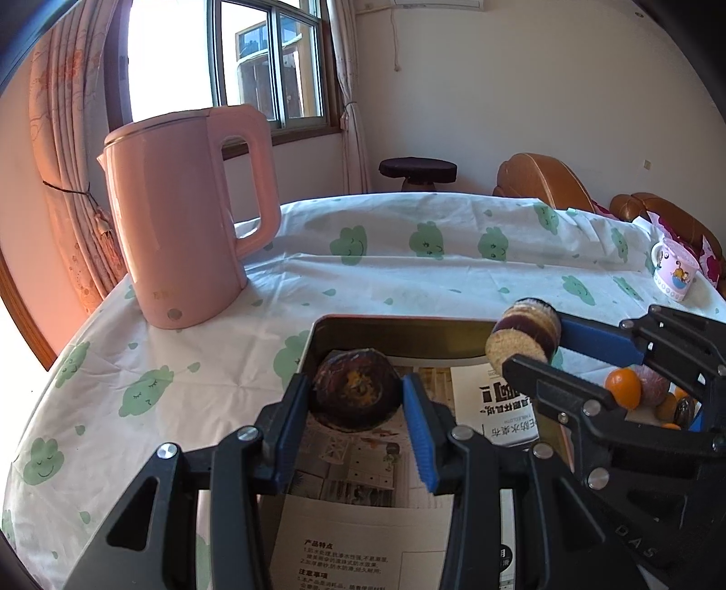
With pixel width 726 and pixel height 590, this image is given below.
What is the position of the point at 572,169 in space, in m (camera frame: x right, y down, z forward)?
(1.913, -1.246, 1.636)

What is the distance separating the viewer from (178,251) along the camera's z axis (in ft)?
0.73

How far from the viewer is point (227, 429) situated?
16.5cm

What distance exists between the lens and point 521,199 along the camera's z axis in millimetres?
354

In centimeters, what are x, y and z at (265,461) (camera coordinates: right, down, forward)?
(-2.5, 4.3, 6.8)

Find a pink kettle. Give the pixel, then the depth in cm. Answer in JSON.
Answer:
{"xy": [186, 218], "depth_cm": 21.4}

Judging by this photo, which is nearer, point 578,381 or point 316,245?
point 578,381

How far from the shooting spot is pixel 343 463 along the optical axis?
14.8cm

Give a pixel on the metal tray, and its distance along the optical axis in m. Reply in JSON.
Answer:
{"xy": [404, 331], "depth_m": 0.190}

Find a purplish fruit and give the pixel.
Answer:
(654,386)

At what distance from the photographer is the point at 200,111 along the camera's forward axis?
0.566ft

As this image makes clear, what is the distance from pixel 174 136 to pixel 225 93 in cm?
123.6

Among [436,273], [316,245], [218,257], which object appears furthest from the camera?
[316,245]

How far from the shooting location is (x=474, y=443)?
0.231 feet

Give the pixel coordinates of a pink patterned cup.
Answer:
(675, 270)

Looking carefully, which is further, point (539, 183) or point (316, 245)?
point (539, 183)

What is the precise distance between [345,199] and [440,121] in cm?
220.7

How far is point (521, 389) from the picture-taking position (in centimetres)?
10.1

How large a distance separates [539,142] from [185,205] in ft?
8.55

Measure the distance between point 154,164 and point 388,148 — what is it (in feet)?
7.91

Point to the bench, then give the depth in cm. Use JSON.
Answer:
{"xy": [417, 169], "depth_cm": 173.3}

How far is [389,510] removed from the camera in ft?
0.40
